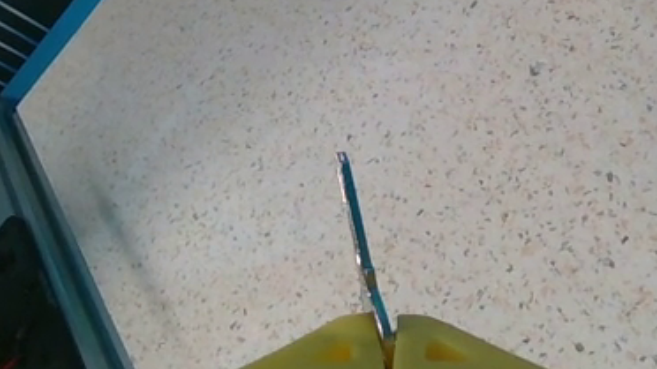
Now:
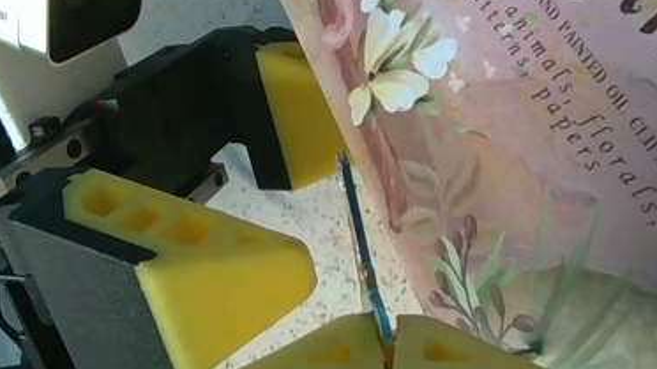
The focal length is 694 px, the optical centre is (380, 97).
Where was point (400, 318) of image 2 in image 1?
on the gripper
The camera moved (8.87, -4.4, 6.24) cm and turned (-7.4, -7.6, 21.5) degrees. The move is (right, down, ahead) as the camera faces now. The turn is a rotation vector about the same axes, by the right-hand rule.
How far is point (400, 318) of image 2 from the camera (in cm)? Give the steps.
Match in image 1: it moves with the camera, so can't triangulate
Estimated depth: about 9.0 cm
